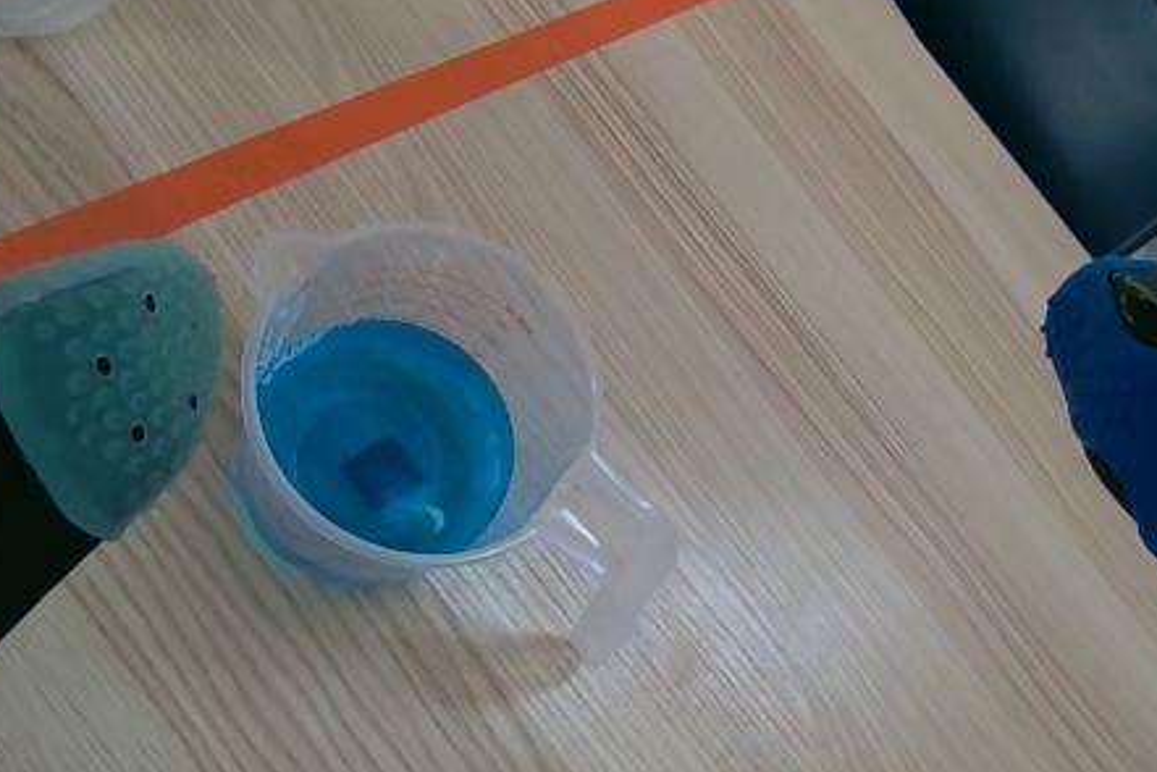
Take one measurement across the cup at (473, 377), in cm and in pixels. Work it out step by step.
True span ≈ 9.1 cm
Opposite edges: (414, 576), (510, 254)
Span in the image = √((510 - 414)² + (576 - 254)²) = 336 px
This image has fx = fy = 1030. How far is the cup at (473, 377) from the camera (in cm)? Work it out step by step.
Distance from the camera = focal length · true span / span in the image = 1030 · 9.1 / 336 = 27.9 cm
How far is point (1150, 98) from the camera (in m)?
0.592
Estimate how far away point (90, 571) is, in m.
0.285
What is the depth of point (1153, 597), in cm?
49.7
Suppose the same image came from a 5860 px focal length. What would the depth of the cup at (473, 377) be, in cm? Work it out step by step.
Distance from the camera = focal length · true span / span in the image = 5860 · 9.1 / 336 = 158.7 cm
